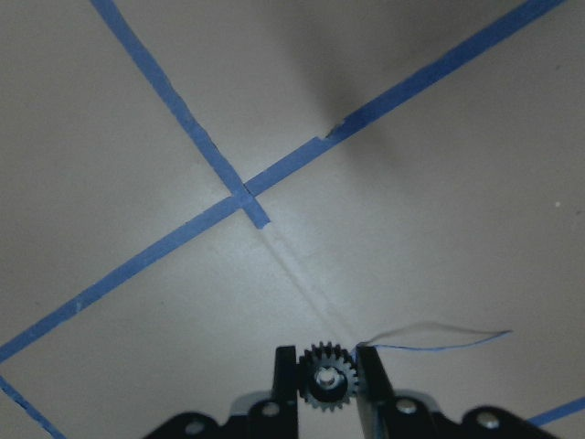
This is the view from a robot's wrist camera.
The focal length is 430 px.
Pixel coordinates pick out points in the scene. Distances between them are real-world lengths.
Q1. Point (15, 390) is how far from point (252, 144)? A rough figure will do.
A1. around 26 cm

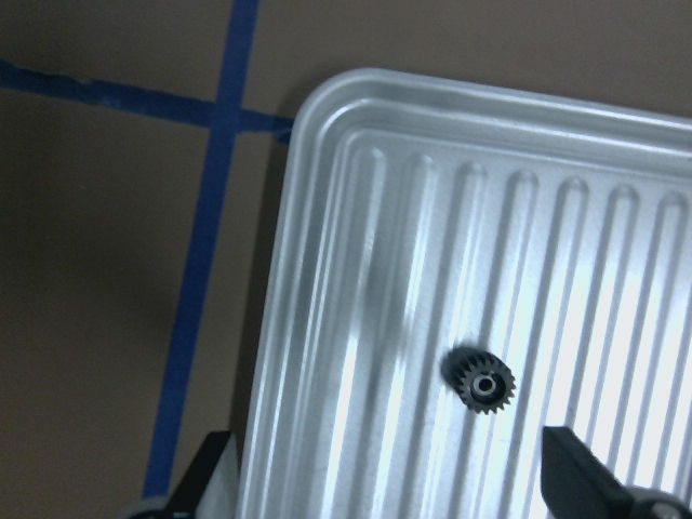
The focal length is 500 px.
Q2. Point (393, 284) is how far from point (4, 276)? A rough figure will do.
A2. around 15 cm

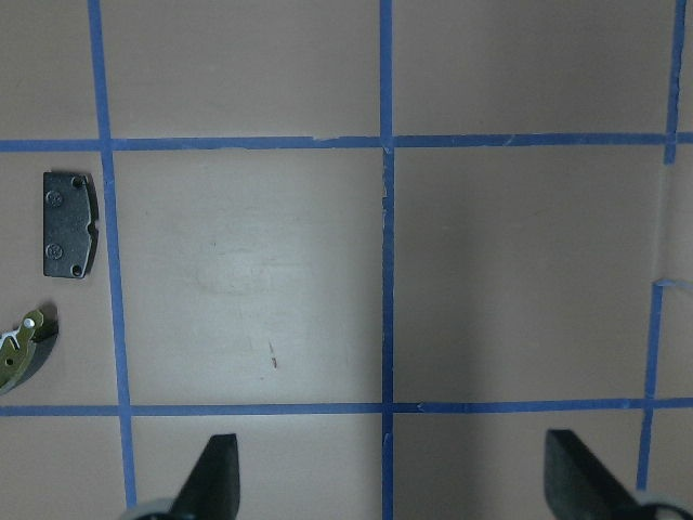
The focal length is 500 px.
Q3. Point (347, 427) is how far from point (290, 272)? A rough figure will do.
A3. around 15 cm

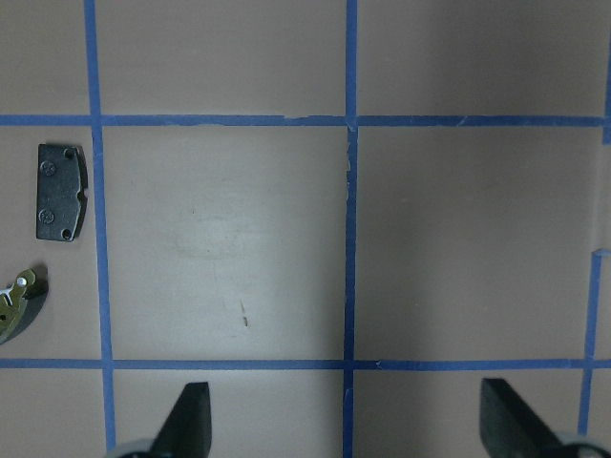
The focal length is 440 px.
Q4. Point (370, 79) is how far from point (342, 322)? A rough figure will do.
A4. around 23 cm

